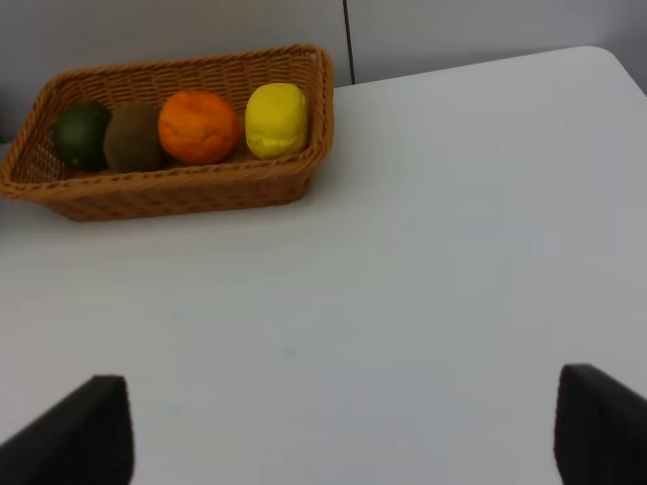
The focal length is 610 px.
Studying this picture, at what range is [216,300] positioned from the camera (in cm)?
49.3

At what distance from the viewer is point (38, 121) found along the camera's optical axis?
0.602 meters

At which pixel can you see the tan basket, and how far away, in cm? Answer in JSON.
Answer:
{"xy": [173, 186], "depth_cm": 50.4}

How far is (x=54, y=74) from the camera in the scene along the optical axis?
2.249 feet

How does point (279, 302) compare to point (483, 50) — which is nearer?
point (279, 302)

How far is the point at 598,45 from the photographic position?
26.60 inches

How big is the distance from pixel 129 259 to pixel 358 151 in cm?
23.8

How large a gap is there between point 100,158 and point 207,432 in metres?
0.321

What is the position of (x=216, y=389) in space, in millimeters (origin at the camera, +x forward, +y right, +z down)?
(437, -75, 102)

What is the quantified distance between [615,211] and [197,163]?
1.216 feet

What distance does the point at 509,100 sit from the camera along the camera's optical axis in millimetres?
620

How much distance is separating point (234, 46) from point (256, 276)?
0.965 ft

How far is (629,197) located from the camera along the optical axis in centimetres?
51.0

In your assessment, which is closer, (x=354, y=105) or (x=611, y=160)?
(x=611, y=160)

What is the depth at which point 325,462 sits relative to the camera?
0.391 m

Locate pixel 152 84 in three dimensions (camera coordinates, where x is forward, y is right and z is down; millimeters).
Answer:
(644, -178, -170)

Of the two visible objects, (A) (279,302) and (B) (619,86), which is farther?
(B) (619,86)

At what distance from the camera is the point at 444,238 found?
505mm
